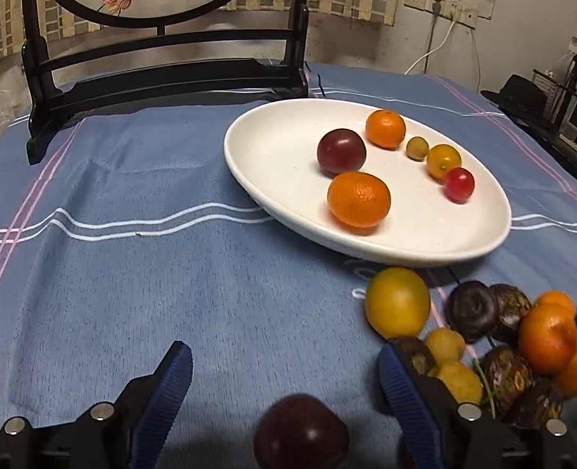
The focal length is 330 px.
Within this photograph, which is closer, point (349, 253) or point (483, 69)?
point (349, 253)

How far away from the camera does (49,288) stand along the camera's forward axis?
0.17 m

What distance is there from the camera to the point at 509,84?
0.96m

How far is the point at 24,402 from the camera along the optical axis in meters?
0.11

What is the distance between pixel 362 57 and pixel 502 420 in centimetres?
118.3

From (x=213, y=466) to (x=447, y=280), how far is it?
0.620ft

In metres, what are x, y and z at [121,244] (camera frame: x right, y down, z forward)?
(-0.116, 0.005, 0.206)

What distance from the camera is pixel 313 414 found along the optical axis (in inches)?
4.30

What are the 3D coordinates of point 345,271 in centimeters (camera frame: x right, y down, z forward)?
(3.7, 2.3, 20.7)

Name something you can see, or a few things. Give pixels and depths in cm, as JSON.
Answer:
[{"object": "white plate", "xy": [268, 166], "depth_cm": 27.8}, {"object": "dark plum", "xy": [300, 437], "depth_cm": 10.3}]

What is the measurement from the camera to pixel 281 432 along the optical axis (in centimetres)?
10.5

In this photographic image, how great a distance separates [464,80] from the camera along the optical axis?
1.10 m

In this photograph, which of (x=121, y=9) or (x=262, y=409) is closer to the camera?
(x=262, y=409)

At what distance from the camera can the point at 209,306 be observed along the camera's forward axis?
0.584 feet

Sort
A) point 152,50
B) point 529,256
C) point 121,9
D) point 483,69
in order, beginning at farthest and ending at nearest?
point 483,69, point 152,50, point 121,9, point 529,256

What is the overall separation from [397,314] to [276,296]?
70mm

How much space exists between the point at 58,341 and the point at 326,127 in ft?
1.05

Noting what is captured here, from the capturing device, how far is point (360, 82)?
53.7 cm
